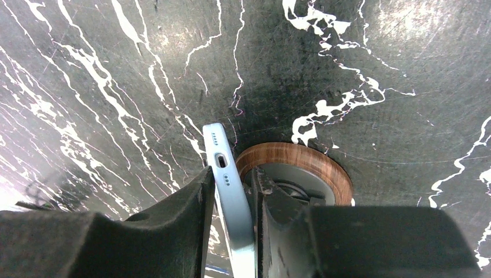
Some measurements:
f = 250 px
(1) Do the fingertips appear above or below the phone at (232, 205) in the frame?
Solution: above
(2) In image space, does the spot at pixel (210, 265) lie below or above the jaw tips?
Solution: below
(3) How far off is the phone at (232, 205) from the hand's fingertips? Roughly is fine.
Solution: around 3 cm
